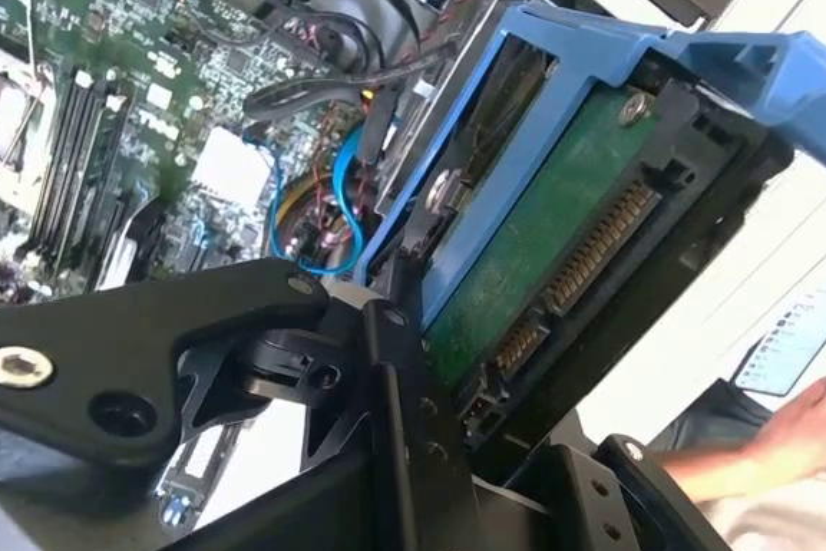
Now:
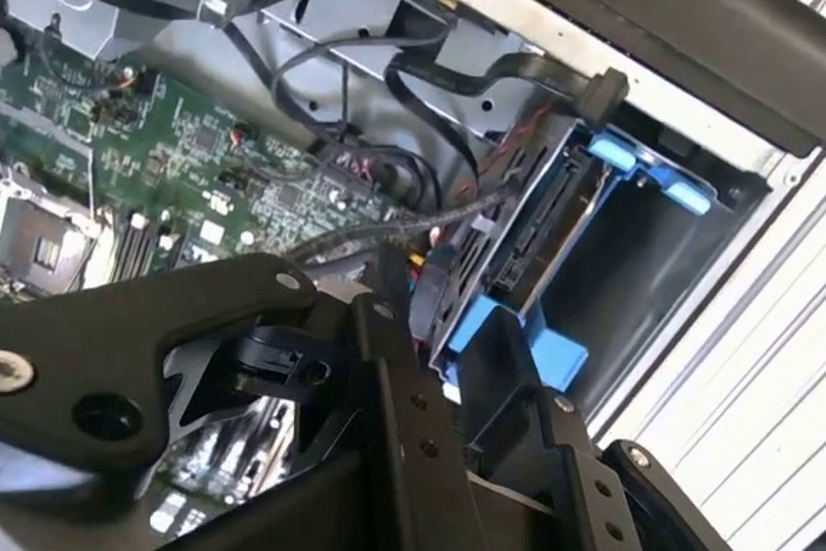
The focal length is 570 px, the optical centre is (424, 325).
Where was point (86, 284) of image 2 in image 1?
[28, 149]
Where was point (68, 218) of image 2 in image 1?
[4, 74]
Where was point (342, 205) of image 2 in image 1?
[290, 73]
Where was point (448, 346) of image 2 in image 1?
[394, 196]
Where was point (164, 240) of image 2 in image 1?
[111, 100]
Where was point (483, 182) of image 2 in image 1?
[425, 49]
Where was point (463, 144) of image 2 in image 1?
[407, 9]
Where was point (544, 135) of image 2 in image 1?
[481, 2]
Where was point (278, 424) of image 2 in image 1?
hidden
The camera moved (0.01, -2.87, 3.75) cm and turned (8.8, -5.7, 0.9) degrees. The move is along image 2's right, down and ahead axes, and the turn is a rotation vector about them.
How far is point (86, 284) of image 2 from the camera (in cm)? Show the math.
In image 1: (28, 149)
Lens distortion: small
With the camera's turn undone = (28, 149) rotated by (-8.8, 5.7, -0.9) degrees = (116, 254)
Shift in x = 116 - 86 = 30 px
Pixels from centre = 116 - 424 = -308 px
Depth = (focal length * move right - pixels from centre * move ahead) / shift = (570 * 0.01 - (-308) * 3.75) / 30 = (5.7 - (-1155)) / 30 = 1160.7 / 30 = 38.7 cm
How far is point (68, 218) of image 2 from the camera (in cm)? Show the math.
In image 1: (4, 74)
Lens distortion: small
With the camera's turn undone = (4, 74) rotated by (-8.8, 5.7, -0.9) degrees = (101, 190)
Shift in x = 101 - 68 = 33 px
Pixels from centre = 101 - 424 = -323 px
Depth = (focal length * move right - pixels from centre * move ahead) / shift = (570 * 0.01 - (-323) * 3.75) / 33 = (5.7 - (-1211.25)) / 33 = 1216.95 / 33 = 36.9 cm
